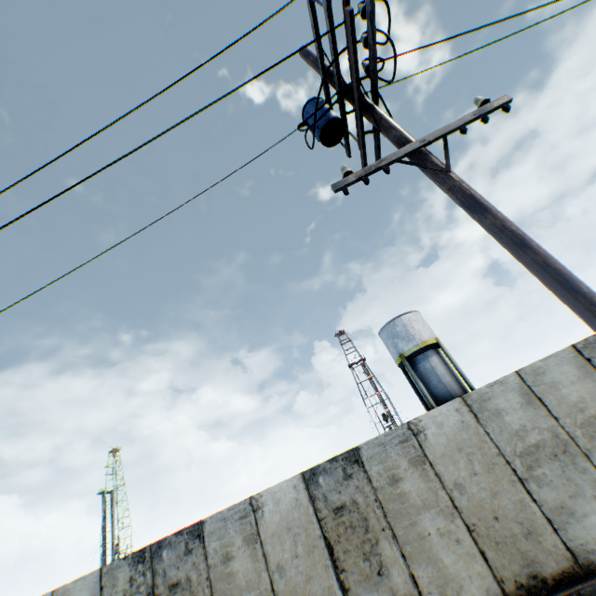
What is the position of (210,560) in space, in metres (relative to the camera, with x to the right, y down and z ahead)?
(-1.76, 5.29, 6.02)

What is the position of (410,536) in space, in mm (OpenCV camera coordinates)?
(2014, 4286, 5348)

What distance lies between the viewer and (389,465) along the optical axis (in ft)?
19.5

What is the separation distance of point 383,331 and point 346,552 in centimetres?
2165

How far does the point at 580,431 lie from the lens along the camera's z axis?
538cm

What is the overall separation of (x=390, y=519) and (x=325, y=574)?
1533mm

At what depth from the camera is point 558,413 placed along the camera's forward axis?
18.3ft

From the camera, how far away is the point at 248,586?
5656 millimetres

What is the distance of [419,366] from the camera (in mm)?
23656

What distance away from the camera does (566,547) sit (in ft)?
15.6

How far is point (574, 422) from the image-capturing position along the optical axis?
5.46 m

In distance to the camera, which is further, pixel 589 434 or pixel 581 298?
pixel 589 434

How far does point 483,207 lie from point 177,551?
327 inches

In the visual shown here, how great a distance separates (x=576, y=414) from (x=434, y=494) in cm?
301

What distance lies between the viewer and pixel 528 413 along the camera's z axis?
5.71 meters

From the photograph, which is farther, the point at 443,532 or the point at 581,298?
the point at 443,532

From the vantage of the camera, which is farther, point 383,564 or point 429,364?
point 429,364

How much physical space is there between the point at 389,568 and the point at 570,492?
335 cm

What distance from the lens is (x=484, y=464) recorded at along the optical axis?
5.54 meters

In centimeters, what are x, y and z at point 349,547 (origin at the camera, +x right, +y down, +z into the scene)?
(96, 461, 551)

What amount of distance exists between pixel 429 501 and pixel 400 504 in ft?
1.71

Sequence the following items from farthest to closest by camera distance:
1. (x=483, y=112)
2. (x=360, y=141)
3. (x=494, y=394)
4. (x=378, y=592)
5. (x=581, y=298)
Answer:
(x=494, y=394) > (x=378, y=592) > (x=360, y=141) > (x=483, y=112) > (x=581, y=298)

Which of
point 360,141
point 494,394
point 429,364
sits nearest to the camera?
point 360,141
